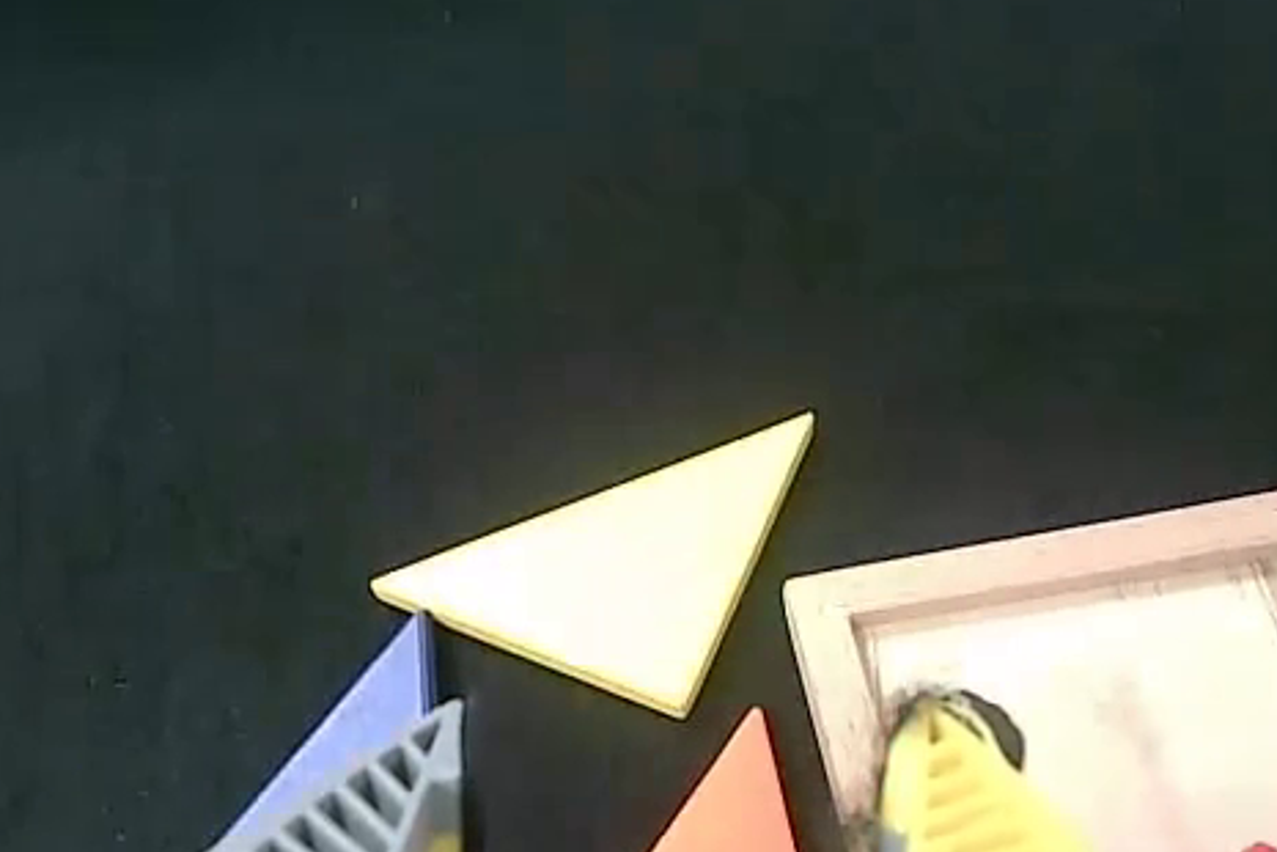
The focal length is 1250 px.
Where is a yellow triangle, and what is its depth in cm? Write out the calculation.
Location: (611, 589)
Endpoints: (590, 498), (674, 716)
Size in the image = sqrt((674 - 590)^2 + (716 - 498)^2) = 234 px
Actual size ≈ 4.7 cm
Distance = focal length * actual size / size in the image = 1250 * 4.7 / 234 = 25.1 cm
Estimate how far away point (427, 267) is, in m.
0.29
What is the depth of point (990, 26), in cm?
29.0
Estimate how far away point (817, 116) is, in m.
0.29
